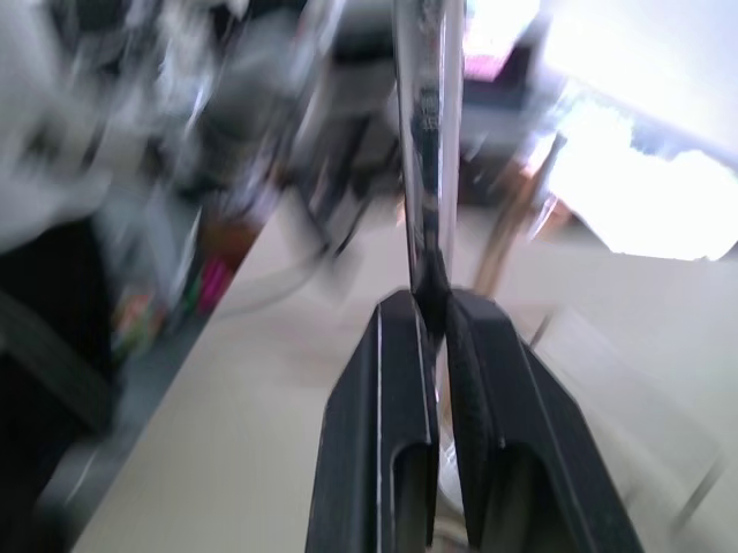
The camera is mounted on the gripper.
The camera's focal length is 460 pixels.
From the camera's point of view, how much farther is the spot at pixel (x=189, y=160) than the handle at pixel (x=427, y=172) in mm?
264 millimetres

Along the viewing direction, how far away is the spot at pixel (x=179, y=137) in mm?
338 millimetres

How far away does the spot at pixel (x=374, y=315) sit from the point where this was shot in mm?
83 millimetres

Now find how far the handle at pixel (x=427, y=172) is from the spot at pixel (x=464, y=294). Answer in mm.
25 millimetres

